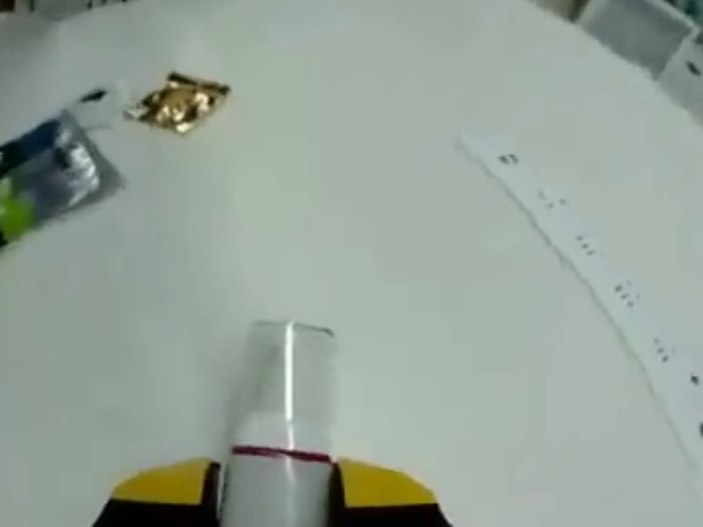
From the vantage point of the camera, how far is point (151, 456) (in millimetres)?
134

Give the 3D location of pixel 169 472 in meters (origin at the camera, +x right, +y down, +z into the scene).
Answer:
(-0.042, 0.051, 0.086)

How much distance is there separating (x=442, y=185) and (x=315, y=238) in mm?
94

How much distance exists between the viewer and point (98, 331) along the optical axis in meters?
0.16

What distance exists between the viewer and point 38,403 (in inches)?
5.26

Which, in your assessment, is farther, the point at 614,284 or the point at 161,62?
the point at 161,62

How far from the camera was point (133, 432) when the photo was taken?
0.453 feet

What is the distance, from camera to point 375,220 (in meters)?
0.23

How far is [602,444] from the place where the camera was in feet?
0.54

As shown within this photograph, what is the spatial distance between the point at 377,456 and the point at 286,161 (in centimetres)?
17.5

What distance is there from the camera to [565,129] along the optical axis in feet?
1.12

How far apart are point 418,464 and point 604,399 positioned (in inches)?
4.32

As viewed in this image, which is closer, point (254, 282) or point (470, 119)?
point (254, 282)

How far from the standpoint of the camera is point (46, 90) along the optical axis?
0.915 feet

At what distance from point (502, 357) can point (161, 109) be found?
0.888 feet

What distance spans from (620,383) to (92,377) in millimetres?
260

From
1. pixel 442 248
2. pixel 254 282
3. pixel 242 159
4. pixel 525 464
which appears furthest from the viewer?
pixel 242 159

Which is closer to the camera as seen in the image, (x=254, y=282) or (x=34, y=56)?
(x=254, y=282)

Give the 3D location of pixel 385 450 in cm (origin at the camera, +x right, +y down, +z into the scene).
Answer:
(1.5, 7.3, 15.3)

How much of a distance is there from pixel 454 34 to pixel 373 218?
0.36 meters

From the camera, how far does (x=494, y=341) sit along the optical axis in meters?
0.19

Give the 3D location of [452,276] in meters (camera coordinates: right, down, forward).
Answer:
(0.052, 0.006, 0.212)

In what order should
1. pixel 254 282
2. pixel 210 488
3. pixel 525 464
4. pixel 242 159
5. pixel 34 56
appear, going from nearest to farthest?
pixel 210 488 → pixel 525 464 → pixel 254 282 → pixel 242 159 → pixel 34 56
